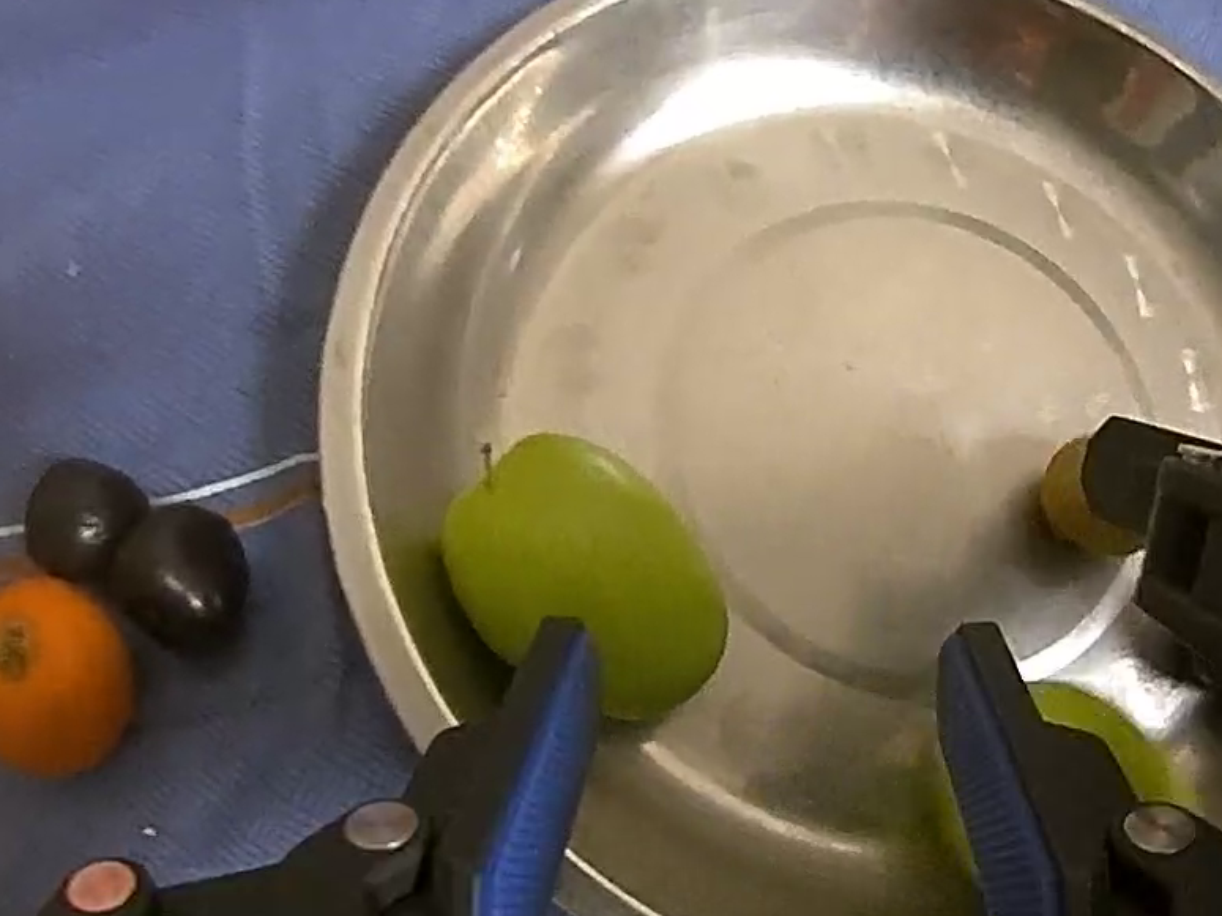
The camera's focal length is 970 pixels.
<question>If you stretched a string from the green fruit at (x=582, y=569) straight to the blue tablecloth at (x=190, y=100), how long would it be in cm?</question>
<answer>16.4</answer>
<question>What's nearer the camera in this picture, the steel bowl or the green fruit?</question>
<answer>green fruit</answer>
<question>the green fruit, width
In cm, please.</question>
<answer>5.0</answer>
